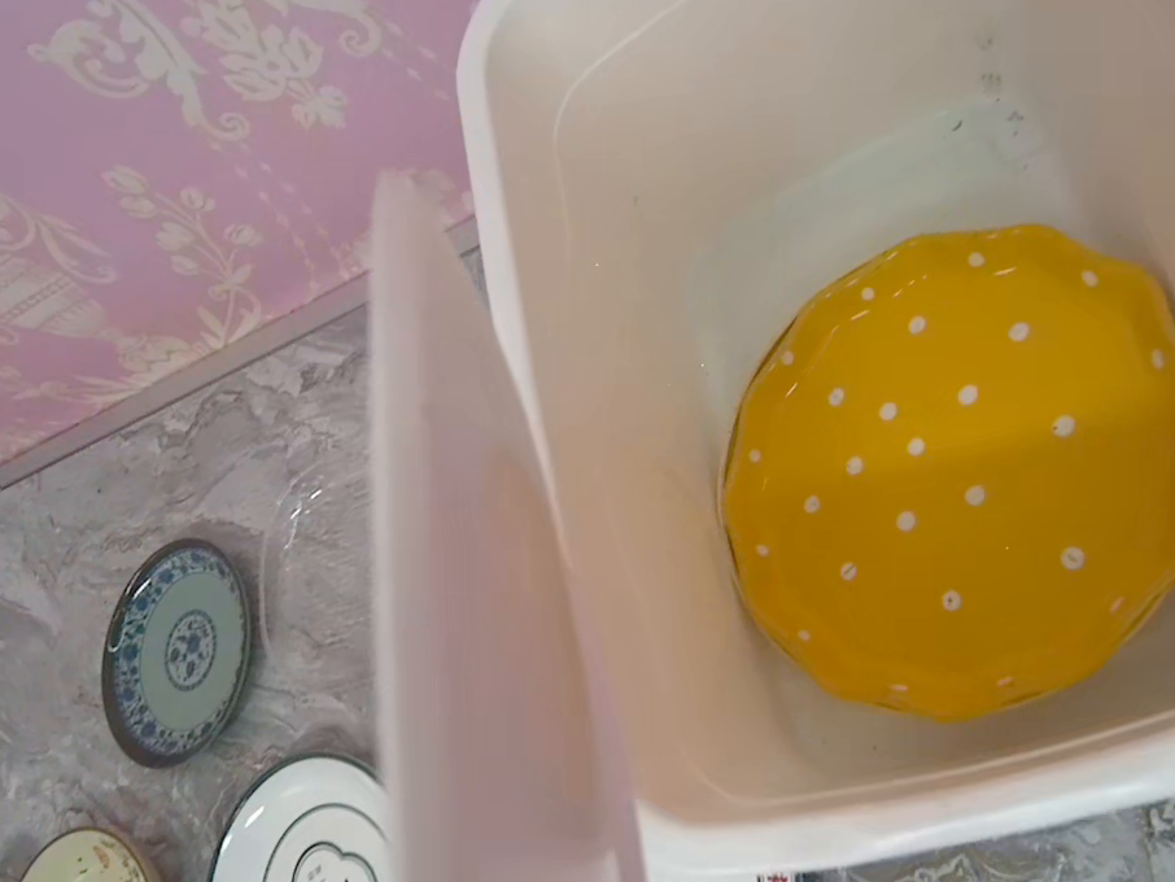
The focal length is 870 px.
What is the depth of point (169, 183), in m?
0.536
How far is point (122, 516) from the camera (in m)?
0.699
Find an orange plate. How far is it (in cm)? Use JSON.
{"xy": [961, 479], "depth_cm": 36.8}
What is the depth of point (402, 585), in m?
0.069
